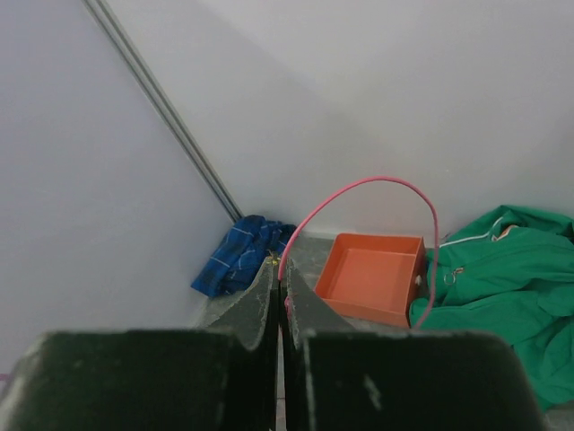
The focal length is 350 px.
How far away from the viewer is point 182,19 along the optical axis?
0.660m

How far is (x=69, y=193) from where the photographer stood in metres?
0.693

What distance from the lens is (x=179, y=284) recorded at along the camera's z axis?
0.935 meters

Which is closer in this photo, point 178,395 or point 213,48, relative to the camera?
point 178,395

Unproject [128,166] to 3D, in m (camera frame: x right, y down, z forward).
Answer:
(-0.356, -0.113, 0.793)

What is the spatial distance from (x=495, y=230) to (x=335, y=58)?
1.352 feet

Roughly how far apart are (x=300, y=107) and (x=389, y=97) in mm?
178

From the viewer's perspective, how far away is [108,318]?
776 mm

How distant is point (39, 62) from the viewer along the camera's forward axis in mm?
637

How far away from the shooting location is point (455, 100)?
1.820ft

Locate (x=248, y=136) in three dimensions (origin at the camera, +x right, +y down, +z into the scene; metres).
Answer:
(-0.085, -0.185, 0.817)

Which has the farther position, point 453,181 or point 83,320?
point 83,320

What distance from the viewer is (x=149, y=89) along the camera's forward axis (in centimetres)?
80.4

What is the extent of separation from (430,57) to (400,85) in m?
0.063

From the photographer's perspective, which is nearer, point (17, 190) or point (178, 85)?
point (17, 190)

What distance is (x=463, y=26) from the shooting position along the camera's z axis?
47.8 cm

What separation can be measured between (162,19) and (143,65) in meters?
0.140
